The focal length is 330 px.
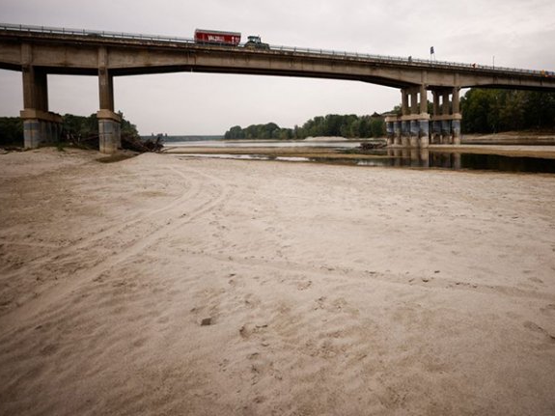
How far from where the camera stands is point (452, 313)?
384 cm

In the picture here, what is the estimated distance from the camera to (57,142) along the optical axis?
3536cm

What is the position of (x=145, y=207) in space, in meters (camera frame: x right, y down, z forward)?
(-3.95, -0.03, 10.15)

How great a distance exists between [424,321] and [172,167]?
2057 cm

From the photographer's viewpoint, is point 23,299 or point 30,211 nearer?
point 23,299

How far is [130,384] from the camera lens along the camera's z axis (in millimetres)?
3049

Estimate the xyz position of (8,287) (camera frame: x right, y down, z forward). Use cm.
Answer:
(-389, 115, 502)

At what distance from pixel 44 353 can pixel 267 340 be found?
7.55ft

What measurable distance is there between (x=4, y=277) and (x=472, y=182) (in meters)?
16.7

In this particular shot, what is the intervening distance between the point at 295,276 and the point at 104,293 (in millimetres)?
2730

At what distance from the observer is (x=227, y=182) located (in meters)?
15.3

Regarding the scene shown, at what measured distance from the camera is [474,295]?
4201mm

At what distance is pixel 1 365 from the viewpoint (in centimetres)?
340

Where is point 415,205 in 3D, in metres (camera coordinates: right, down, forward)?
(4.28, -0.09, 9.87)

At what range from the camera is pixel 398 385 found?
2.81 metres

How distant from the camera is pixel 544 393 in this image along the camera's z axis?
2.61 m

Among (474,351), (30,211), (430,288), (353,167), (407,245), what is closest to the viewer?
(474,351)

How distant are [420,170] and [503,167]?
7037 mm

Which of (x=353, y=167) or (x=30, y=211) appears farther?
(x=353, y=167)

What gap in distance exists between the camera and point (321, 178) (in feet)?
56.7

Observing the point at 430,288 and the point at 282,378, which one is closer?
the point at 282,378

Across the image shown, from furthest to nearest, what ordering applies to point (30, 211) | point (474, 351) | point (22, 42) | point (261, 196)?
point (22, 42)
point (261, 196)
point (30, 211)
point (474, 351)

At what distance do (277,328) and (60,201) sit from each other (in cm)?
994
